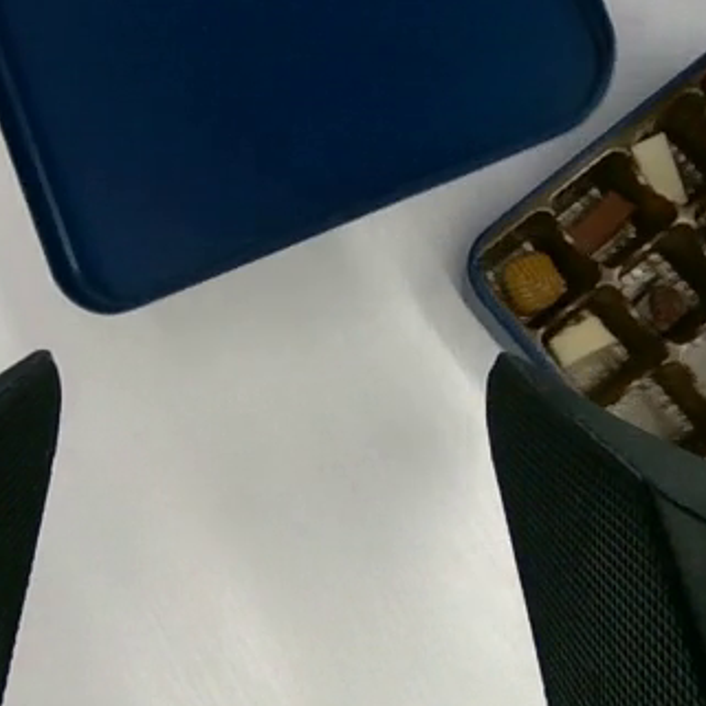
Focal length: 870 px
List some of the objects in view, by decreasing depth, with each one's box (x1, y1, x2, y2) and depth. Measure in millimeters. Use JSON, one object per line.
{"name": "chocolate candy", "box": [631, 134, 688, 207], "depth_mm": 404}
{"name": "chocolate candy", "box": [499, 253, 567, 317], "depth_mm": 404}
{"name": "chocolate candy", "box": [570, 191, 636, 255], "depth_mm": 402}
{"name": "chocolate candy", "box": [642, 284, 691, 332], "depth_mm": 397}
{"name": "chocolate candy", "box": [548, 315, 618, 369], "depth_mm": 391}

